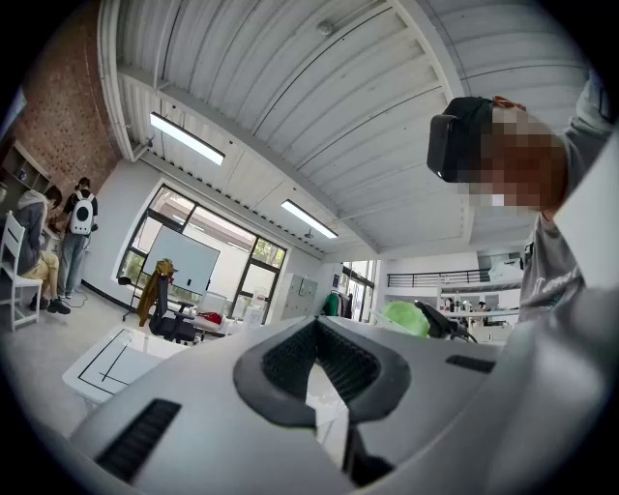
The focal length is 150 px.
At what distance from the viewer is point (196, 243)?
2.264 meters

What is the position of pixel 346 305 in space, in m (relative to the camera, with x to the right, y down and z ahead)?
(1.127, 1.868, 4.434)

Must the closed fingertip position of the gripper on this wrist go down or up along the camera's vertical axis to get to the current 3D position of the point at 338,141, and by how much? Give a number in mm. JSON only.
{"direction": "up", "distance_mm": 1207}

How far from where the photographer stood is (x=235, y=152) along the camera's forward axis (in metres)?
1.736

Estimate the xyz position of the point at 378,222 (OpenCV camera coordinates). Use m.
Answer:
(1.247, -0.452, 2.557)

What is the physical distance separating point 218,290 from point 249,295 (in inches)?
29.85

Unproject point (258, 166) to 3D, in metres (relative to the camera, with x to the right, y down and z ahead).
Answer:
(-0.793, -1.208, 1.957)

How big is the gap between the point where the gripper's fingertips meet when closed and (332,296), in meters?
4.638

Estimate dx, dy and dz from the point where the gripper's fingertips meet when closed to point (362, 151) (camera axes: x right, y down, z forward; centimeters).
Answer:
(55.7, -112.8, 130.3)

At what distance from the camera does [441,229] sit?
2165 mm

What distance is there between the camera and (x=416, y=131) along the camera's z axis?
1.008m

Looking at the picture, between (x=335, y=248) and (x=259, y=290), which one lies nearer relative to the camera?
(x=259, y=290)

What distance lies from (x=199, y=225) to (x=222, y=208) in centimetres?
69.7

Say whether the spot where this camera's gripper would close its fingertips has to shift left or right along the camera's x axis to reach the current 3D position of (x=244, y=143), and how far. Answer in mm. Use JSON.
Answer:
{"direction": "left", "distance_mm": 788}

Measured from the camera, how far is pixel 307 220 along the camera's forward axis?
94.71 inches

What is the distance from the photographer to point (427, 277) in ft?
18.725

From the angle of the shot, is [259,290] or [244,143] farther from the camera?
[259,290]

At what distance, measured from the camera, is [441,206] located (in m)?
1.724

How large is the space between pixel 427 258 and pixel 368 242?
17.788 ft

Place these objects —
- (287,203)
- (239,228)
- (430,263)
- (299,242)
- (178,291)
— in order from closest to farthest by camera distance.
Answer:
(287,203) → (178,291) → (239,228) → (299,242) → (430,263)

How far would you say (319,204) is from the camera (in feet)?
7.130

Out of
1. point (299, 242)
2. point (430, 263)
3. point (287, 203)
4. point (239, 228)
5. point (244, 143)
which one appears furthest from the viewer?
point (430, 263)

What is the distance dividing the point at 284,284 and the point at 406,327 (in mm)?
3536

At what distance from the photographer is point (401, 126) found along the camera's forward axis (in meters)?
1.015

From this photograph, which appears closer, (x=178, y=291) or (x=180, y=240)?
(x=180, y=240)

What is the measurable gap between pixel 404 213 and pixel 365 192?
79.1 centimetres

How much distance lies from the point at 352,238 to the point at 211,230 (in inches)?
132.67
